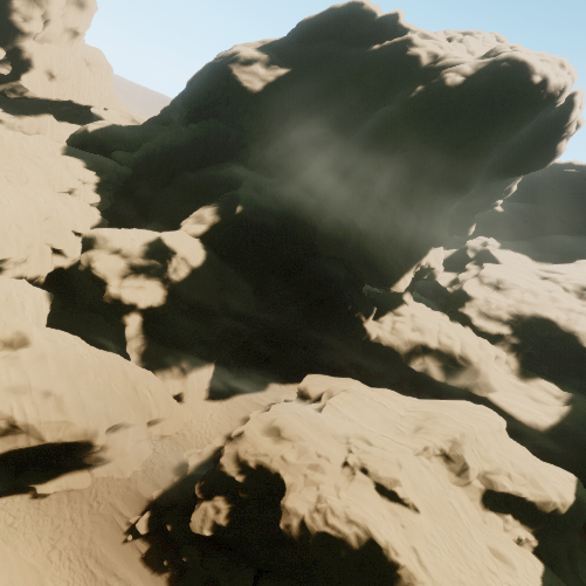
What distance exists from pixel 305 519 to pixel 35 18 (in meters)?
94.9

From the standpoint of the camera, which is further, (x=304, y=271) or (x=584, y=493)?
(x=304, y=271)

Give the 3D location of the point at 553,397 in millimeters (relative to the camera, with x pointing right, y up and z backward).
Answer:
(23832, -9411, -35958)

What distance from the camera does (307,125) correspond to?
42818 millimetres

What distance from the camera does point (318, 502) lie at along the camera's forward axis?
18.1 metres

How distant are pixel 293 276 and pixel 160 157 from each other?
72.9 feet

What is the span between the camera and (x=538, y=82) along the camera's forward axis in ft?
114

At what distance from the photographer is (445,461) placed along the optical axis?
21.2m

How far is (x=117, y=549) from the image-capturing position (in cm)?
1914

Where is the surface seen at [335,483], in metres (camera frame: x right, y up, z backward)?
(2.03, -9.36, -19.13)

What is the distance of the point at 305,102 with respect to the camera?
43.2 metres

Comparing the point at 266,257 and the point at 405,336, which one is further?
the point at 405,336

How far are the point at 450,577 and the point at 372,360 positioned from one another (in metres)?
23.3

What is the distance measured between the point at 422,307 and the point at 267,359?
62.5 ft

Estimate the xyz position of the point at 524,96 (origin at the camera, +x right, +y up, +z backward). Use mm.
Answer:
(21491, 18396, -34927)

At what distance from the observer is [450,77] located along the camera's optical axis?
36.9 m

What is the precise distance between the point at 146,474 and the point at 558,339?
132 ft

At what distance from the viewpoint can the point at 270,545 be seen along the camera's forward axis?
18.0 metres

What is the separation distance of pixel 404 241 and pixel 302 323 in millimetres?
13815

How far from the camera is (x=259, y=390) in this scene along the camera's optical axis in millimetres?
32648

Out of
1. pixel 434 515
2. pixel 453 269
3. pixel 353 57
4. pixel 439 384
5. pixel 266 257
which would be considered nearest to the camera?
pixel 434 515

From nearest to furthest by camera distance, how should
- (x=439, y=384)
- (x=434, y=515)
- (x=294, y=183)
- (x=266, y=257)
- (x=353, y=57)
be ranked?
(x=434, y=515) < (x=266, y=257) < (x=439, y=384) < (x=294, y=183) < (x=353, y=57)
